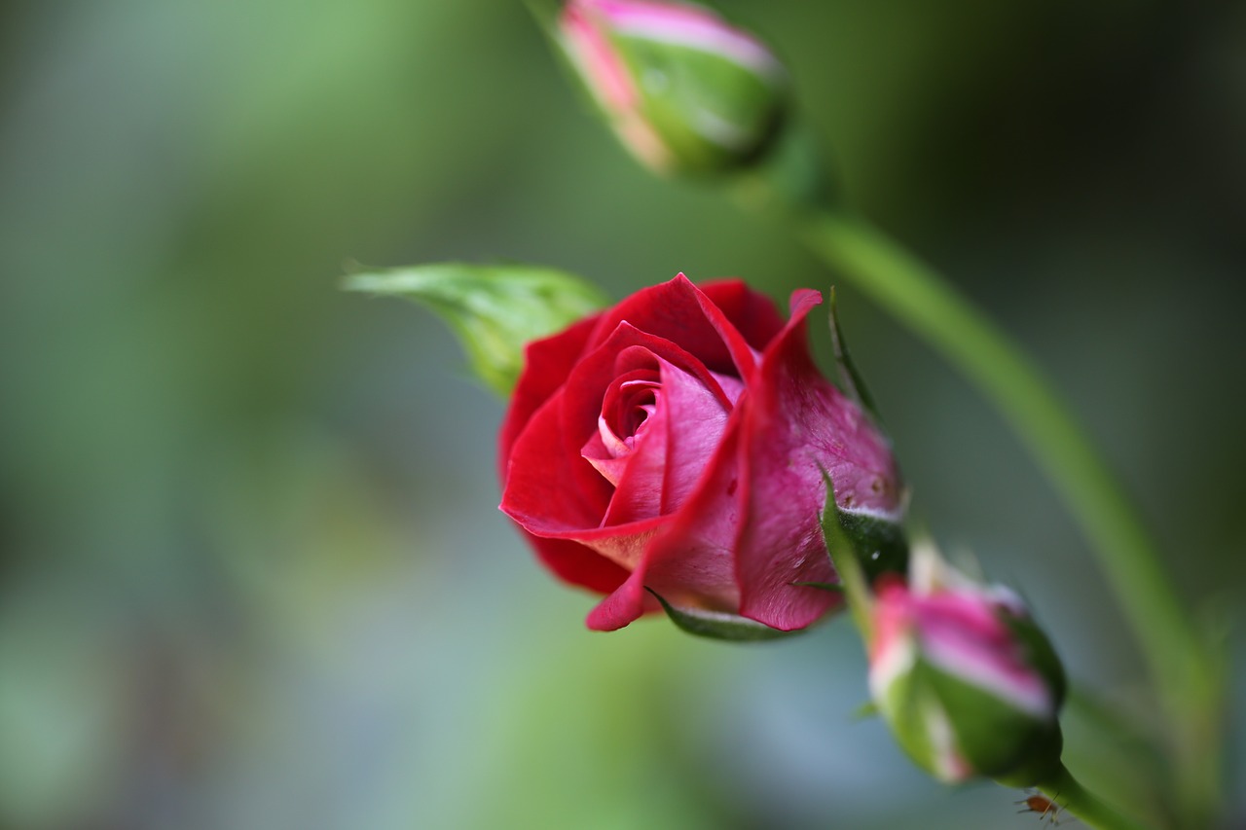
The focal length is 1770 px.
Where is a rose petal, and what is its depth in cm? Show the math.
Pixel: (794, 478)
Endpoints: (784, 627), (811, 293)
Size in the image = sqrt((811 - 784)^2 + (627 - 293)^2) = 335 px
Physical size: about 2.3 cm
Depth = focal length * physical size / size in the image = 1770 * 2.3 / 335 = 12.2 cm
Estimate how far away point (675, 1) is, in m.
0.172
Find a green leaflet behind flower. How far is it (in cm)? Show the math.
Pixel: (490, 307)
Endpoints: (343, 283), (604, 306)
Size in the image = sqrt((604 - 343)^2 + (306 - 283)^2) = 262 px
Physical size: about 2.2 cm
Depth = focal length * physical size / size in the image = 1770 * 2.2 / 262 = 14.9 cm
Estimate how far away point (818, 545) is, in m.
0.124
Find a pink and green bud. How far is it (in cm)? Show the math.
Pixel: (965, 675)
Endpoints: (899, 578), (1032, 780)
Size in the image = sqrt((1032 - 899)^2 + (780 - 578)^2) = 242 px
Physical size: about 1.6 cm
Depth = focal length * physical size / size in the image = 1770 * 1.6 / 242 = 11.7 cm
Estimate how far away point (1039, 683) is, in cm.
11.9
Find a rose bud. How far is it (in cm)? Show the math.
Pixel: (690, 457)
Endpoints: (511, 409), (899, 510)
Size in the image = sqrt((899 - 511)^2 + (510 - 409)^2) = 401 px
Physical size: about 2.7 cm
Depth = focal length * physical size / size in the image = 1770 * 2.7 / 401 = 11.9 cm
